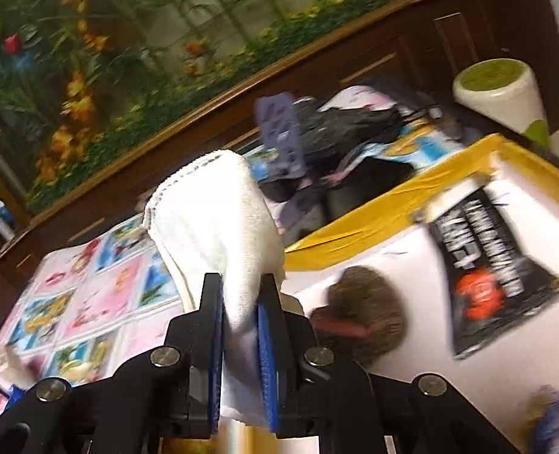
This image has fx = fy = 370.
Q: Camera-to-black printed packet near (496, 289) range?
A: 18.1 cm
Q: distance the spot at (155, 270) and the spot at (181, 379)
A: 40.4 cm
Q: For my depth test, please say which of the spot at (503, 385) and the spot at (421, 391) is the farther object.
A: the spot at (503, 385)
